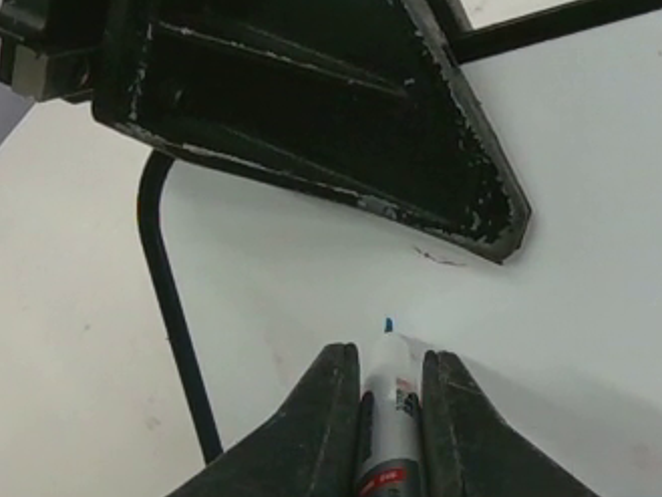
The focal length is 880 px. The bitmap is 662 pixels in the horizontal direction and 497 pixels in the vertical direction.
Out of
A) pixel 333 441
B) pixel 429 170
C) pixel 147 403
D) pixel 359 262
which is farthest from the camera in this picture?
pixel 147 403

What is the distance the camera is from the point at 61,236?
1.832ft

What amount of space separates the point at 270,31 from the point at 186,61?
0.018 metres

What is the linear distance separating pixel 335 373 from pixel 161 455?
1.075 feet

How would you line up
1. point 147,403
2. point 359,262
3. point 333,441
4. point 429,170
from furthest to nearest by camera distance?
point 147,403 > point 359,262 > point 429,170 > point 333,441

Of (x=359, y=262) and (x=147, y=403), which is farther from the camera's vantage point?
(x=147, y=403)

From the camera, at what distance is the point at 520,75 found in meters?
0.183

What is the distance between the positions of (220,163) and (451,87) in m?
0.050

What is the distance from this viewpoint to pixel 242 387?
20.7 cm

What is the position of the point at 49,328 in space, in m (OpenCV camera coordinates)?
(-0.162, 0.047, 0.523)

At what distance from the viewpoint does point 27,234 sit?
0.578 meters

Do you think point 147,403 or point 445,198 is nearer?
point 445,198

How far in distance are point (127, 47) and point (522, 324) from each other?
0.098 m

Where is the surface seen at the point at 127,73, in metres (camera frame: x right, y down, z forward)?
(-0.038, -0.033, 0.172)

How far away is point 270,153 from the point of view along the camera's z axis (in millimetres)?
178

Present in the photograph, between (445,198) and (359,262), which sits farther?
(359,262)

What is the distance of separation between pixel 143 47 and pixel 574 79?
3.37 inches

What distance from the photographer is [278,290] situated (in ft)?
0.676

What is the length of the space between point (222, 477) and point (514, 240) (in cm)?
10.4

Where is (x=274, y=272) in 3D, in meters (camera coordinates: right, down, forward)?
(-0.013, 0.006, 0.207)

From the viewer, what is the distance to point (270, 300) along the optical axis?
8.13 inches

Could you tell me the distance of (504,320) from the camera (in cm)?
18.8

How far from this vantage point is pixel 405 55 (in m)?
0.166
